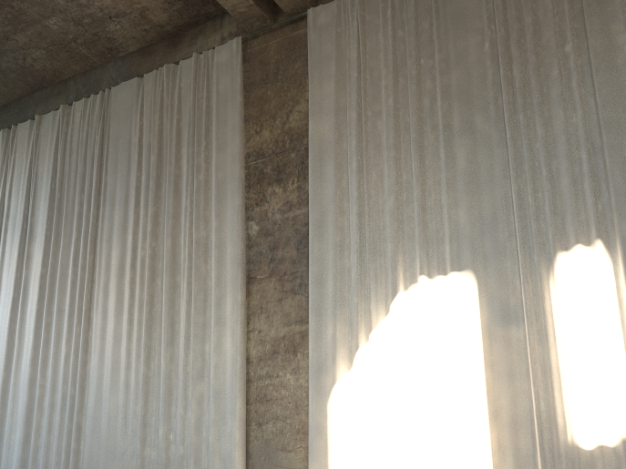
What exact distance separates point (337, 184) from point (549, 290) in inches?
120

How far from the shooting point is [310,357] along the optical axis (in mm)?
9242

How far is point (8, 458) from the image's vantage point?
11.2 metres

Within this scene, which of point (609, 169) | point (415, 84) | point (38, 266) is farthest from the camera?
point (38, 266)

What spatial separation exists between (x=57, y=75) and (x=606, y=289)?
32.2 feet

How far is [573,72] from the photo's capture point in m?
8.86

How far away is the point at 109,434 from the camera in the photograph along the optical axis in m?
10.4

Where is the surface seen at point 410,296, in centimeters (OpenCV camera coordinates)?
(109, 69, 891)

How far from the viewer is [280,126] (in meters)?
11.0

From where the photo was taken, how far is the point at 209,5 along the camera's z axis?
40.2 feet

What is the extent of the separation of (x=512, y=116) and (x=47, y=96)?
8.36m

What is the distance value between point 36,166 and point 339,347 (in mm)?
6650

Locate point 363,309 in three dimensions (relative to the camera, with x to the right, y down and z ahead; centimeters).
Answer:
(58, 86, 913)

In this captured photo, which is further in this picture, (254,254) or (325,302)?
(254,254)

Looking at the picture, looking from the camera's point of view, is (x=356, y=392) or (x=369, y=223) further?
(x=369, y=223)

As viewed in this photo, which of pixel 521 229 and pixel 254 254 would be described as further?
pixel 254 254

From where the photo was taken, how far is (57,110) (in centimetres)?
1345

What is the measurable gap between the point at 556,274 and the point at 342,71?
414 centimetres

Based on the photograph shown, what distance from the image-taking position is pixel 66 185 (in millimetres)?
12588

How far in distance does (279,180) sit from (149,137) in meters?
2.47

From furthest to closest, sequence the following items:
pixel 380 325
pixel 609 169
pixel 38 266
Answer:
pixel 38 266, pixel 380 325, pixel 609 169

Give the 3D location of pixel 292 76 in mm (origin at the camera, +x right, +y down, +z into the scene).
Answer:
(-279, -2138, 11248)

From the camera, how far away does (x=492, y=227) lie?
8666 mm
